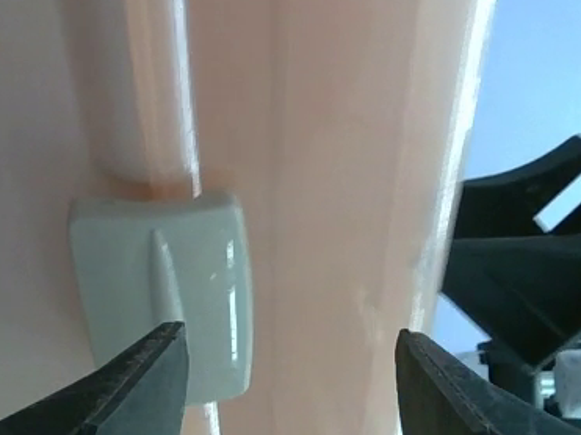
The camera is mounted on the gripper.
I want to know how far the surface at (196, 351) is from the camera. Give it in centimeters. About 21.9 centimetres
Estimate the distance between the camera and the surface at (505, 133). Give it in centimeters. About 79.0 centimetres
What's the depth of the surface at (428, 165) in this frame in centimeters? About 21.1 centimetres
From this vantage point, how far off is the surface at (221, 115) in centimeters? About 19.5 centimetres
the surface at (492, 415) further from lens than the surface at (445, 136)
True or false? False
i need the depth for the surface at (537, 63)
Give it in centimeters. About 75.1 centimetres
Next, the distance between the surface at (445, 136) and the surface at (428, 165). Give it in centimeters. About 1.1 centimetres
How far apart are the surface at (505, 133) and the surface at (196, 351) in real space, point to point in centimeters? About 66.7 centimetres
